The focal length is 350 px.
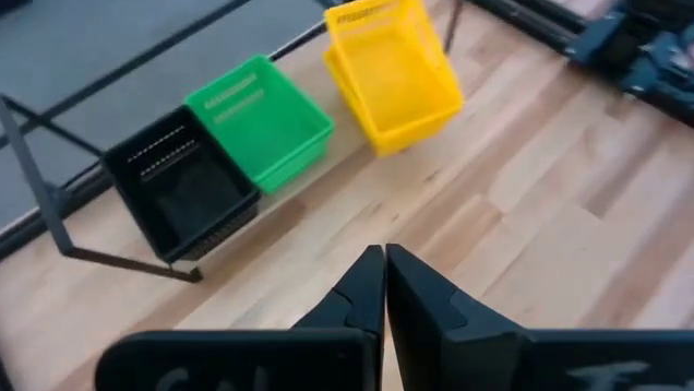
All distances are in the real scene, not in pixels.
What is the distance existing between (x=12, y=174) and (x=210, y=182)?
1762 mm

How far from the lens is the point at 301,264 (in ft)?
1.437

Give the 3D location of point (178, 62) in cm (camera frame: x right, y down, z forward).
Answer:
(-87.1, -68.5, 182.9)

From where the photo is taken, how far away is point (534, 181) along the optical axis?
0.472 meters

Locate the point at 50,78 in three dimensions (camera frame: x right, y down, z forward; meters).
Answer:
(-1.541, -0.610, 1.840)

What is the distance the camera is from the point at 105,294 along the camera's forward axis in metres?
0.433

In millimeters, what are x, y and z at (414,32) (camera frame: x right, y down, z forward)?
(85, -205, 445)

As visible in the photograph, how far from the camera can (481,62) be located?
57.3cm

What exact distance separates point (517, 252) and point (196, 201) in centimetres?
39.8

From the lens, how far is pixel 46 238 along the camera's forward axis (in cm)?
47.0

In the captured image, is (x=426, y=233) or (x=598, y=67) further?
(x=598, y=67)

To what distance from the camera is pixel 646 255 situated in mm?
421

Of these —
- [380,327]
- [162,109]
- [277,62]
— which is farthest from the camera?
[162,109]

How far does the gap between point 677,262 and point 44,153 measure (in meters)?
2.180

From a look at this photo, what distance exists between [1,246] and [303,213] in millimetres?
390

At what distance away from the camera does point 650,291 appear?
402 mm

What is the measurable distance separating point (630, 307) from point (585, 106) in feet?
0.962

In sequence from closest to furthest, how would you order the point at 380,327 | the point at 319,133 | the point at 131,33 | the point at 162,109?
the point at 380,327 < the point at 319,133 < the point at 162,109 < the point at 131,33

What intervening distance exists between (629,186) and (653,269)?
4.43 inches

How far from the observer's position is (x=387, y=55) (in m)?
0.462

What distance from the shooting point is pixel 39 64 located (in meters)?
1.885

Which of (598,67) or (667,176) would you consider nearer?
(667,176)

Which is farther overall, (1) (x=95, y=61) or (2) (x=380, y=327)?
(1) (x=95, y=61)
